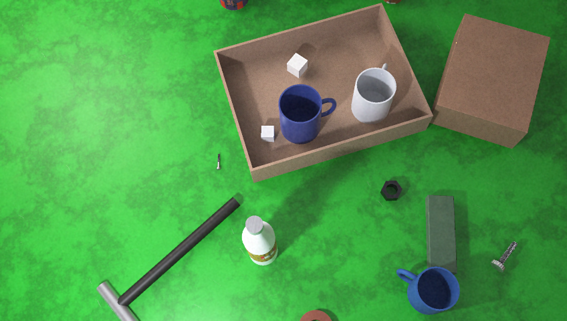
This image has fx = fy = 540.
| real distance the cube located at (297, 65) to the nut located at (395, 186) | 0.35 meters |
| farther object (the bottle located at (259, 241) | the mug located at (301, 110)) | The mug |
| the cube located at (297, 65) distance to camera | 1.24 meters |
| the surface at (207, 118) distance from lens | 1.24 meters |
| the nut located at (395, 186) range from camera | 1.15 meters |
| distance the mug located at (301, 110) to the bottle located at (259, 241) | 0.38 meters |
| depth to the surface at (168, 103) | 1.25 meters |
